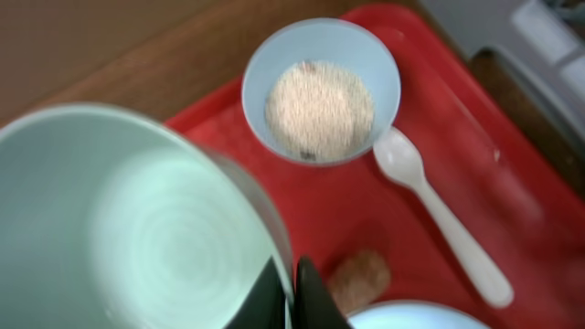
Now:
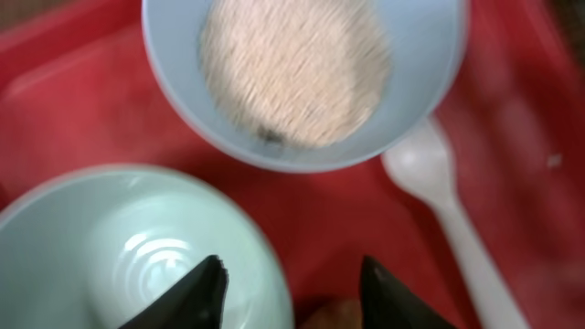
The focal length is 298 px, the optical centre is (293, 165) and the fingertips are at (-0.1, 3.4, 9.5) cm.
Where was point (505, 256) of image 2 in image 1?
[470, 220]
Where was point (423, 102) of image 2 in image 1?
[387, 117]
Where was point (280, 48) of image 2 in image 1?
[308, 108]
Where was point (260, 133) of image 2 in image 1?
[301, 155]
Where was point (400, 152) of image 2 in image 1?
[385, 154]
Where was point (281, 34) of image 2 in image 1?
[308, 100]
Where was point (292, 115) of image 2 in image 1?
[319, 143]
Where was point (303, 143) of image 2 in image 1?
[327, 158]
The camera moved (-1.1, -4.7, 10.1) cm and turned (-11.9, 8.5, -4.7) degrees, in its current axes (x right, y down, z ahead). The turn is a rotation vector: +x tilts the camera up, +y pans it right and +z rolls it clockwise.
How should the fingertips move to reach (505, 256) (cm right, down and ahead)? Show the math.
In image 1: (470, 220)
Lens distortion: small
Corrected for the turn = (470, 220) rotated by (11.9, -8.5, 4.7) degrees = (410, 167)
Shift in x = 410 - 505 = -95 px
Pixels from centre = 410 - 293 = 117 px
Depth = (focal length × move right - pixels from centre × move ahead) / shift = (298 × (-1.1) - 117 × 10.1) / (-95) = (-327.8 - 1181.7) / (-95) = -1509.5 / (-95) = 15.9 cm
Right of the camera ≈ 11.5 cm
Down from the camera ≈ 4.9 cm
From the fingertips = (right, down, depth) - fingertips = (11.5, 4.9, 15.9) - (-0.1, 3.4, 9.5) = (11.6, 1.5, 6.4) cm
Between the fingers? no
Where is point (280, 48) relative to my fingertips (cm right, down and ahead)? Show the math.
In image 1: (308, 108)
Lens distortion: small
Corrected for the turn = (308, 108) rotated by (11.9, -8.5, 4.7) degrees = (271, 40)
Shift in x = 271 - 280 = -9 px, too small to triangulate
Estimated depth ≈ 13.4 cm
Right of the camera = (x - centre x) × depth / focal length = (280 - 293) × 13.4 / 298 = -0.6 cm
Down from the camera = (y - centre y) × depth / focal length = (48 - 165) × 13.4 / 298 = -5.3 cm
From the fingertips = (right, down, depth) - fingertips = (-0.6, -5.3, 13.4) - (-0.1, 3.4, 9.5) = (-0.5, -8.7, 3.9) cm
Between the fingers? no
